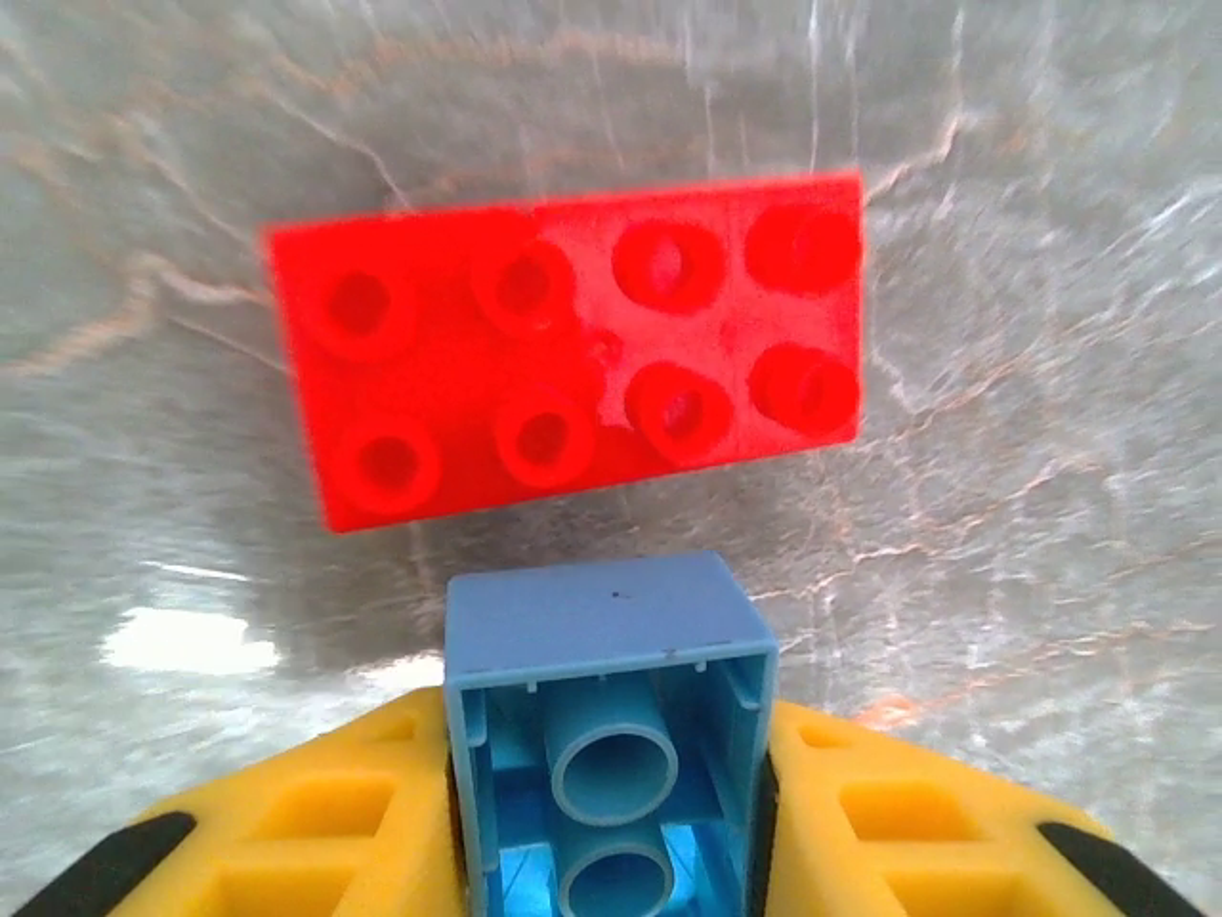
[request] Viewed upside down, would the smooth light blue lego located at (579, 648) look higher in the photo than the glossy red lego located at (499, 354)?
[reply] Yes
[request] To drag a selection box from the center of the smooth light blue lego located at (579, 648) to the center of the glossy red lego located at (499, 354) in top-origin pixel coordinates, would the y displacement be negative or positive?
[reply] Negative
